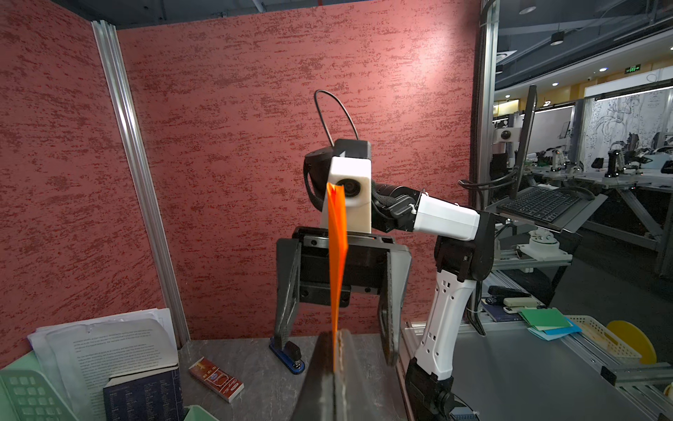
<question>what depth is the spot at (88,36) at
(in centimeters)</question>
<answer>Approx. 60.3 centimeters.</answer>
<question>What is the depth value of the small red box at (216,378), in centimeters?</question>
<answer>Approx. 67.0 centimeters.</answer>
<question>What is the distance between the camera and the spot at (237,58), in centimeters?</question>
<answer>Approx. 66.9 centimeters.</answer>
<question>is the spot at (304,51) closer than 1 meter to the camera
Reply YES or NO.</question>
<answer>YES.</answer>
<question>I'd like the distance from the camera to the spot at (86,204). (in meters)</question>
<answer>Approx. 0.576 meters.</answer>
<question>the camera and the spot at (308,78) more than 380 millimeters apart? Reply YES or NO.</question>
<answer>YES.</answer>
